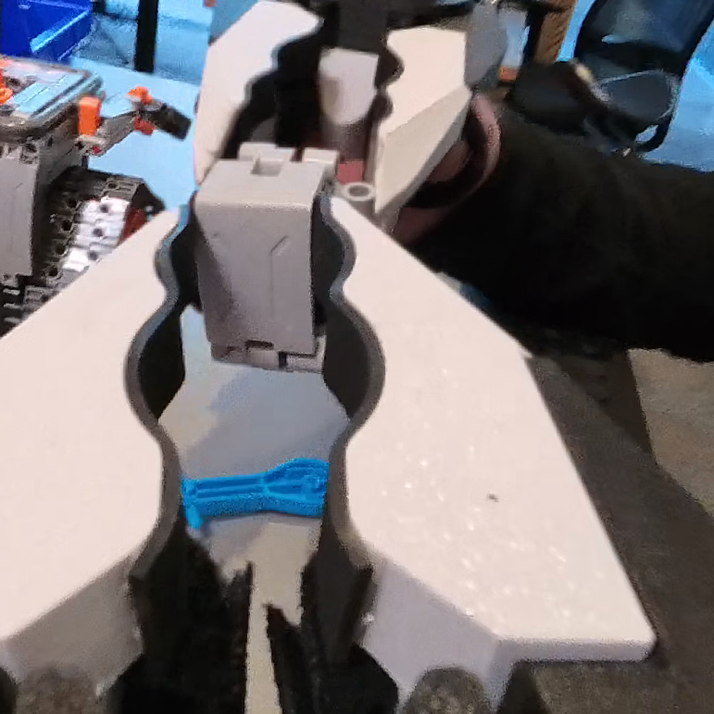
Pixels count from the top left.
- Quick one: the grey brick assembly @ 260,287 or pixel 217,76, which is farther out from the camera?
- pixel 217,76
- Would you say pixel 518,663 lies more than 9.5 centimetres from where the camera is? Reply YES or NO.
- NO
- Could you estimate how far pixel 597,528 is from the camera? In centimetres, please. Round it. Spell it out.
- eight centimetres
- I'd like the distance from the camera to pixel 521,695. In centimetres, please. Round it. Spell it out.
- seven centimetres
- Please determine whether pixel 366,73 is closer to the camera than pixel 113,473. Reply YES or NO.
- NO
